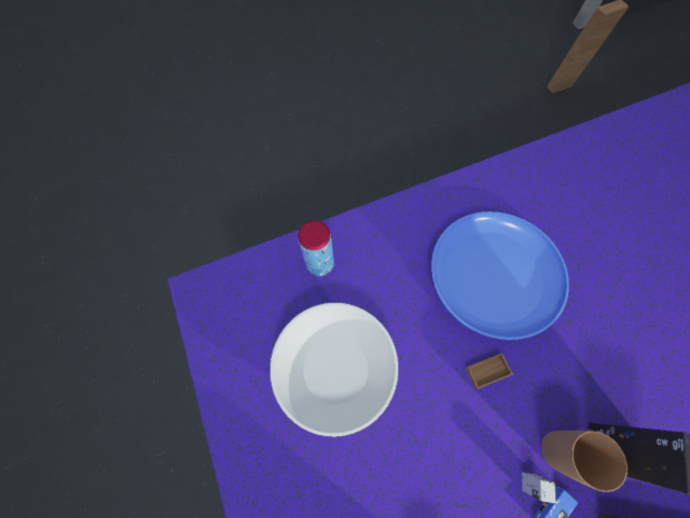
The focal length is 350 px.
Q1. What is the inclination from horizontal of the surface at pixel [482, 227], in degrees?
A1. 24°.

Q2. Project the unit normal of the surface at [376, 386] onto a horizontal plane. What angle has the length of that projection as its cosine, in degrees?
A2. 32°.

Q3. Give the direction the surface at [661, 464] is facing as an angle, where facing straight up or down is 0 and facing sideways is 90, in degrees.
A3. 90°.

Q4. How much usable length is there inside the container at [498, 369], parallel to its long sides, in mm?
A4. 61 mm.

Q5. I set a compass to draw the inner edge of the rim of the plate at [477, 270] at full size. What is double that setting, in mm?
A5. 240 mm.

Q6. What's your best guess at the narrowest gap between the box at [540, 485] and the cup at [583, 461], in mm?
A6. 23 mm.

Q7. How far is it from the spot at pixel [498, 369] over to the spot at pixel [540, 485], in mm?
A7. 170 mm.

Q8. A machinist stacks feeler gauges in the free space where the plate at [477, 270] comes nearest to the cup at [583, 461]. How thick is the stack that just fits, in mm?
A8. 146 mm.

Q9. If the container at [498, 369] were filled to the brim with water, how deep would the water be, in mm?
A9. 12 mm.

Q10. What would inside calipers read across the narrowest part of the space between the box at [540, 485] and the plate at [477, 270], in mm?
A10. 201 mm.

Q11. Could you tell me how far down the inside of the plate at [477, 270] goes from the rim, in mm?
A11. 26 mm.

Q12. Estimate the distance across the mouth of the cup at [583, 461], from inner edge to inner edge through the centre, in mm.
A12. 69 mm.

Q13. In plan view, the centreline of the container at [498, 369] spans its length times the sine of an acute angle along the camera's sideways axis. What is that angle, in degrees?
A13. 72°.

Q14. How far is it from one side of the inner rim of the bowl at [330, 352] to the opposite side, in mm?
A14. 191 mm.

